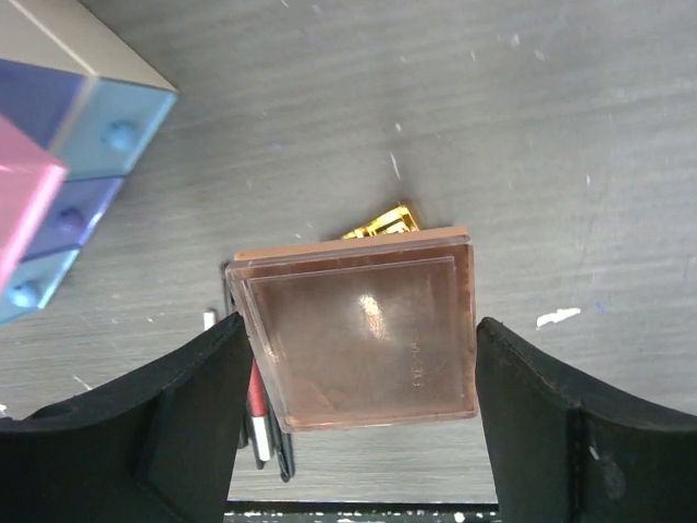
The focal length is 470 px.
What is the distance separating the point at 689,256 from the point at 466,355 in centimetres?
23.3

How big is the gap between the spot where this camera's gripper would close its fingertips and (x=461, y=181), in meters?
0.188

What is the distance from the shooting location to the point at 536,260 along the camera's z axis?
0.309 meters

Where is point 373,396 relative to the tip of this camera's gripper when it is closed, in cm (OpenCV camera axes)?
(0.4, 2.3, 0.1)

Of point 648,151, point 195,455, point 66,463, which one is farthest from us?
point 648,151

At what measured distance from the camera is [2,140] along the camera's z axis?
175 mm

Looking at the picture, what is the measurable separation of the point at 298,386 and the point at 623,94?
0.261 m

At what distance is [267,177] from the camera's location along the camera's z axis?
0.338m

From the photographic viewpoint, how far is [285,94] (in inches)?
12.63

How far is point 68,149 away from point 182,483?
0.255m

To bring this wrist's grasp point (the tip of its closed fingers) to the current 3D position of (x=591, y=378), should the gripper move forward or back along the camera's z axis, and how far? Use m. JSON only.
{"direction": "back", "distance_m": 0.060}

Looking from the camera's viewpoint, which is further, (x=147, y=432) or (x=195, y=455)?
(x=195, y=455)

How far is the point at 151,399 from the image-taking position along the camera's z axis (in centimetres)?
8.2

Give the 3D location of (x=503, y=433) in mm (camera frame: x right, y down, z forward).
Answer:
(38, 42, 113)

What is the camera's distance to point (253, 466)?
40.3cm

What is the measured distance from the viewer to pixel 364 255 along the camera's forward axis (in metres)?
0.127

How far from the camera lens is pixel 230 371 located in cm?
12.3

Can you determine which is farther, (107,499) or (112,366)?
(112,366)

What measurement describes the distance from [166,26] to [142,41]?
0.021 m

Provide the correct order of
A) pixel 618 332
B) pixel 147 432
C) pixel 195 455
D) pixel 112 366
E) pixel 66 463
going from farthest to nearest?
pixel 112 366
pixel 618 332
pixel 195 455
pixel 147 432
pixel 66 463

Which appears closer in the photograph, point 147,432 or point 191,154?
point 147,432

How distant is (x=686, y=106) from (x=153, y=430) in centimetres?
32.3

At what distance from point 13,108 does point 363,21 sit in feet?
0.651

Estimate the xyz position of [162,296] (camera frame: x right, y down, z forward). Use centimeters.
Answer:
(-14.7, 2.8, 38.1)

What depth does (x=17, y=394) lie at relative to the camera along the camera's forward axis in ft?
1.452

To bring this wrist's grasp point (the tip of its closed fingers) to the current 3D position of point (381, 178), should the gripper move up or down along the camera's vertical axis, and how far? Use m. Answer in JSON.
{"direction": "up", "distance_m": 0.076}

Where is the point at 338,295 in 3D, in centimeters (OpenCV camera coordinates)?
(-0.3, 1.0, 13.3)
